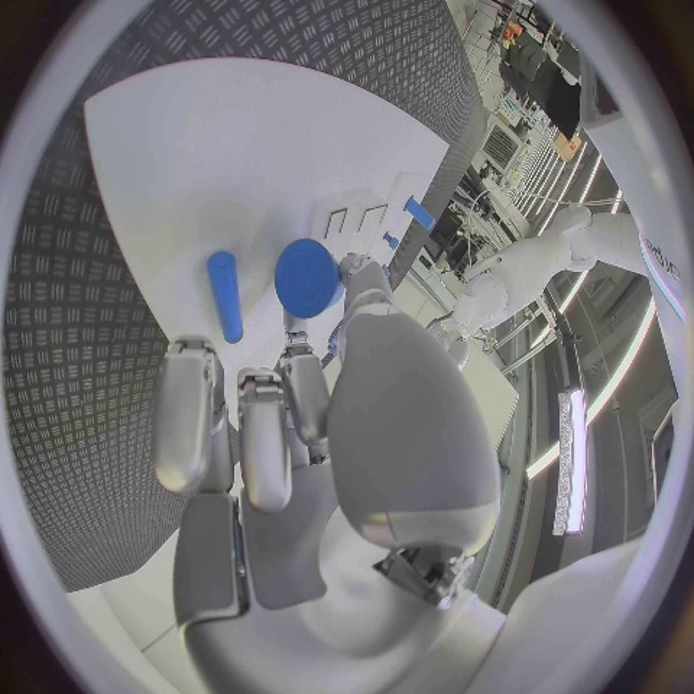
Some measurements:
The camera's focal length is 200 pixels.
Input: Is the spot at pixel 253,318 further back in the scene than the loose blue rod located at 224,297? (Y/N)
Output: Y
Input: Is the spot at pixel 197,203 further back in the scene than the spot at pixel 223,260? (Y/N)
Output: N
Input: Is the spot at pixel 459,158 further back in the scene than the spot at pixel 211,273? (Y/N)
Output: Y
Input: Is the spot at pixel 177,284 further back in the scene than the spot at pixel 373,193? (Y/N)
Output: N
